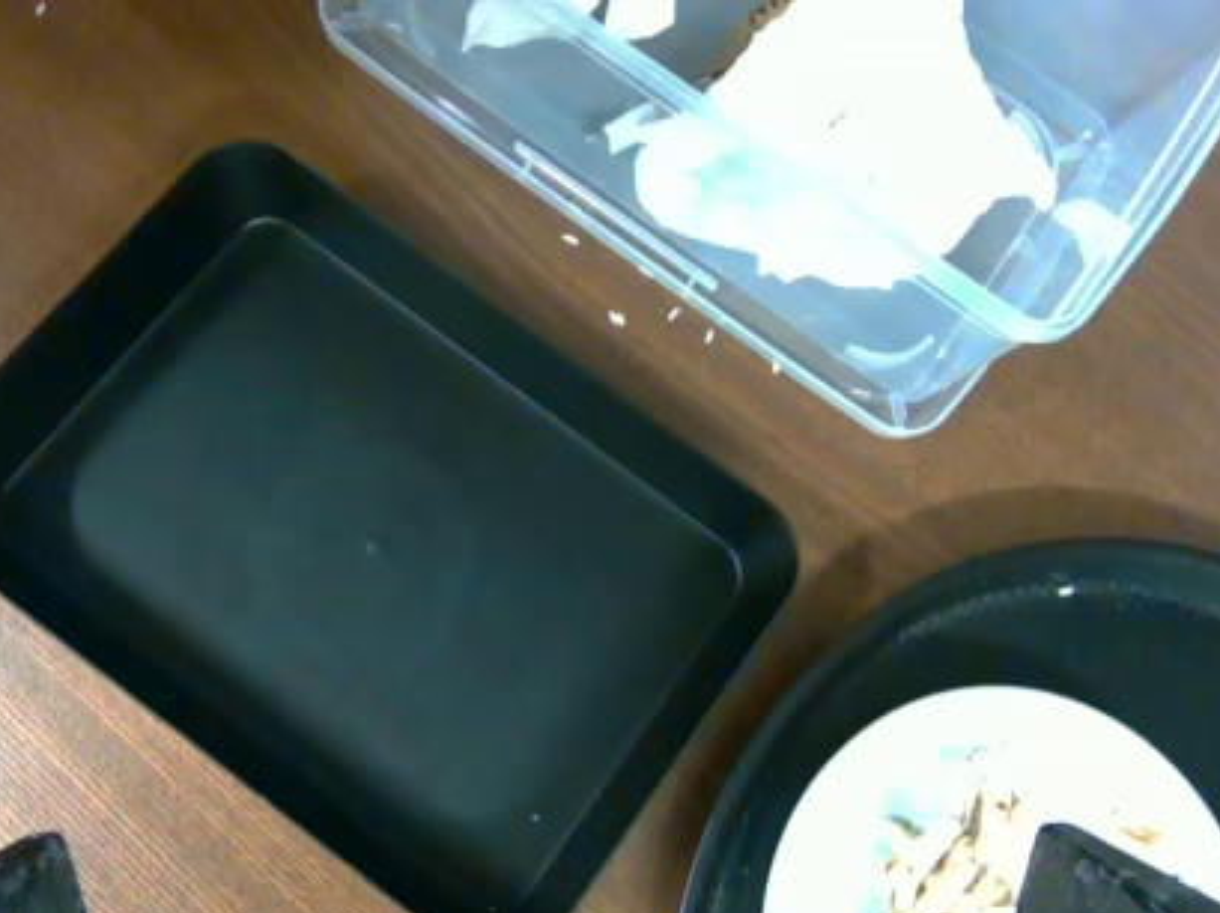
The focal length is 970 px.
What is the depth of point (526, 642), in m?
0.372
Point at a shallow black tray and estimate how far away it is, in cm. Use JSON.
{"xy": [416, 577], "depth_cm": 37.4}
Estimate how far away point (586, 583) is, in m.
0.379
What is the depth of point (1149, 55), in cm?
39.1
